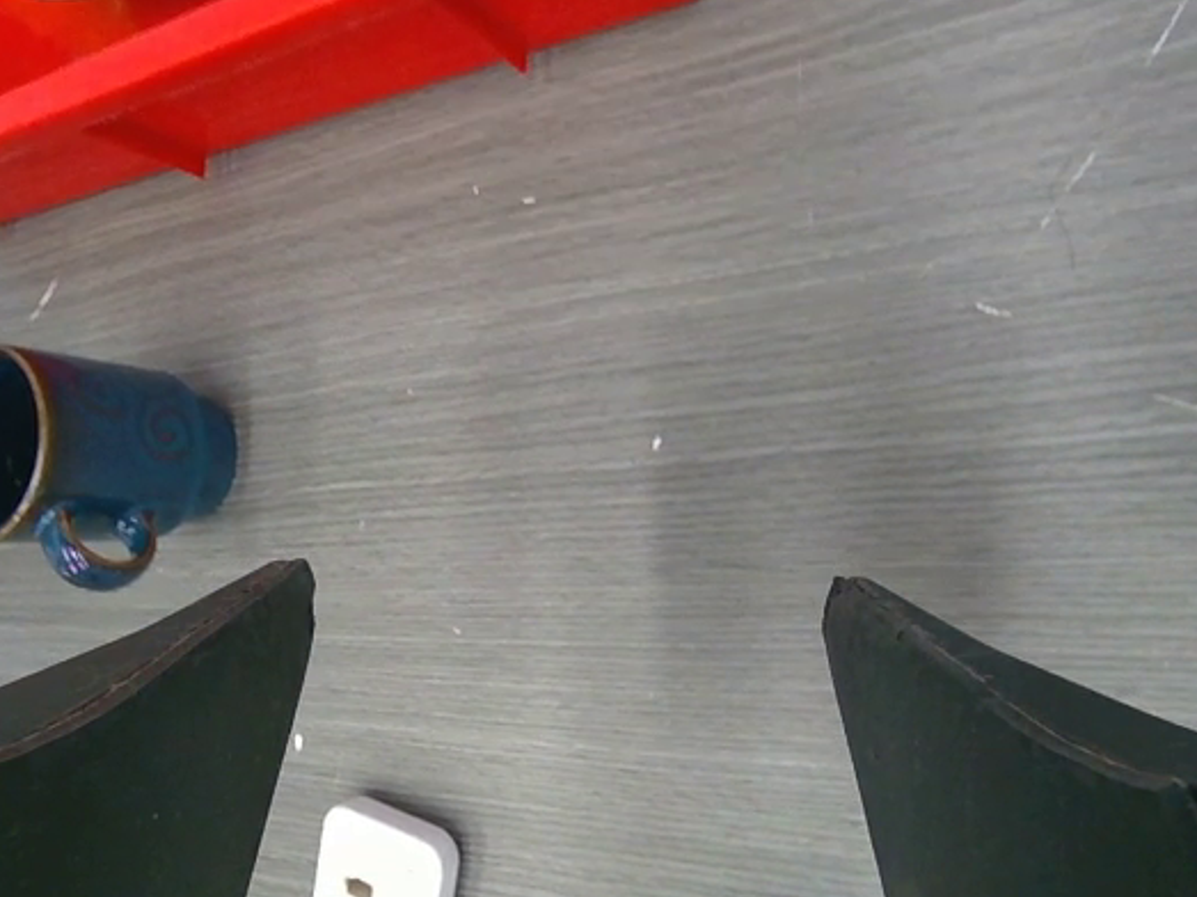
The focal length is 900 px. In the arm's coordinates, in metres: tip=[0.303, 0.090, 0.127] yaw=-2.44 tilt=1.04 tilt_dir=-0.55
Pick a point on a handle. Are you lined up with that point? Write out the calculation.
Handle: at (78, 564)
Going straight down, the gripper lands at: (763, 573)
Offset right in the picture ≈ -0.195 m
Offset up in the picture ≈ 0.001 m
Picture right, in the arm's axes = (cos(yaw), sin(yaw)) = (cos(-2.44), sin(-2.44)) = (-0.764, -0.645)
Picture up, in the arm's axes = (-sin(yaw), cos(yaw)) = (0.645, -0.764)
Move = offset right × picture right + offset up × picture up = -0.195 × (-0.764, -0.645) + 0.001 × (0.645, -0.764) = (0.150, 0.125) m
Target = tip + move = (0.303, 0.090) + (0.150, 0.125) = (0.453, 0.215) m
Length of the move = √(0.150² + 0.125²) = 0.195 m
Lined up (within 0.02 m)? 0.195 ≥ 0.02, so no
